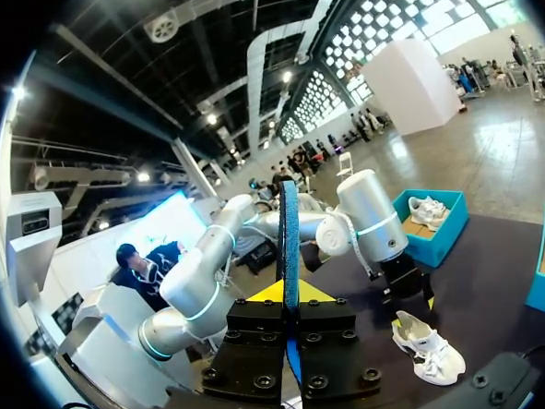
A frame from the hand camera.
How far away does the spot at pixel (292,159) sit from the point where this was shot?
Looks like 718.5 centimeters.
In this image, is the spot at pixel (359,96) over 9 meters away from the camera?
No.
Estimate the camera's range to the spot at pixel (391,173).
Its depth is about 344.3 centimeters.
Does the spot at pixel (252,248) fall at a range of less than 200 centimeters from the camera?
No.
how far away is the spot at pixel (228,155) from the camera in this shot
777.9 centimeters from the camera.
